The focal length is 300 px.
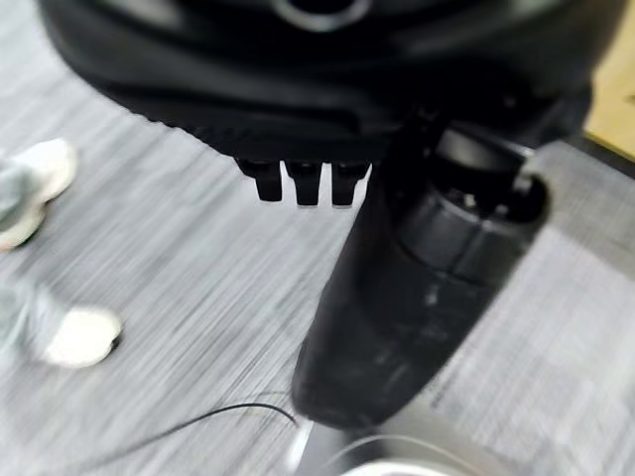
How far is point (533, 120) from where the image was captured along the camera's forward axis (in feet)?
0.163

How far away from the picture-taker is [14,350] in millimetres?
591

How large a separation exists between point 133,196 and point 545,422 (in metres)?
0.926

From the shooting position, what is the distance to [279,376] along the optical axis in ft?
1.870

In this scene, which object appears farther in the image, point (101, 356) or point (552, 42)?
point (101, 356)

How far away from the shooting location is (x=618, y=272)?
23.13 inches

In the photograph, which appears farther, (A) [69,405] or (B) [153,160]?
(B) [153,160]

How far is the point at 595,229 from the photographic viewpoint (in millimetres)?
608

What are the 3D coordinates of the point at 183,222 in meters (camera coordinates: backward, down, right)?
(-0.648, -0.057, -0.319)

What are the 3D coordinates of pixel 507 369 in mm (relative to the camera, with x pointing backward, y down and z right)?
(-557, 220, 321)

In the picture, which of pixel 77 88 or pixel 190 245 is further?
pixel 77 88

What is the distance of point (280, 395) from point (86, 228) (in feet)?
1.778

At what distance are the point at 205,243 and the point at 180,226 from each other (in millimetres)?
70

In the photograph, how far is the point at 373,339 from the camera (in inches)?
2.78

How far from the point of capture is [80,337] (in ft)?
1.955

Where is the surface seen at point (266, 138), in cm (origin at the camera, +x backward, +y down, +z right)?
(-6.6, -2.4, -1.4)

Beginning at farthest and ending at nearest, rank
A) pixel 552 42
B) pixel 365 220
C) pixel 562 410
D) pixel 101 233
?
1. pixel 101 233
2. pixel 562 410
3. pixel 365 220
4. pixel 552 42

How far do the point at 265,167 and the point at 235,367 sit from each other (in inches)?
21.61

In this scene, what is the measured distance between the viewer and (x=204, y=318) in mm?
599

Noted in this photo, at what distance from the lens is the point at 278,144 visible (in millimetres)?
69

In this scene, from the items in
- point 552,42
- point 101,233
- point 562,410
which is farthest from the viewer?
point 101,233

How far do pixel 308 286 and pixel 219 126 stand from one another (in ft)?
1.814

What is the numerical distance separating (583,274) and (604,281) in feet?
0.131
